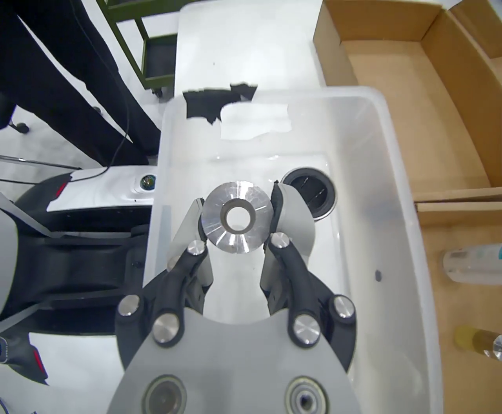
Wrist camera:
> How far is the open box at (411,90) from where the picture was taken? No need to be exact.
approx. 11 inches
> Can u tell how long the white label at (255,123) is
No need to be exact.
approx. 3 inches
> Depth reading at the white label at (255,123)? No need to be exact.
approx. 8 inches
